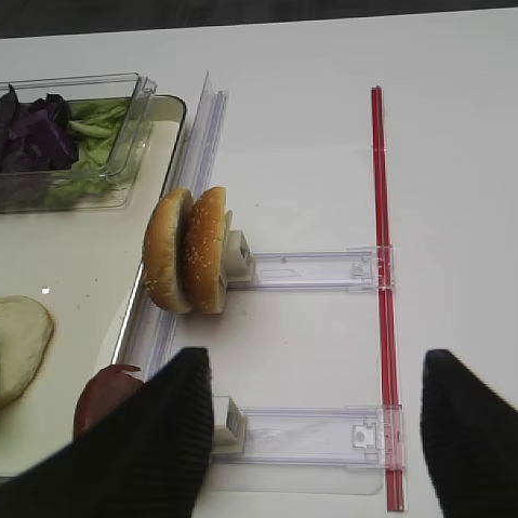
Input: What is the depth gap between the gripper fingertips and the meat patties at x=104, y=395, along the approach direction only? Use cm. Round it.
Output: 15 centimetres.
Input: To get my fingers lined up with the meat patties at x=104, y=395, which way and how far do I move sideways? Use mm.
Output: Left: 121 millimetres.
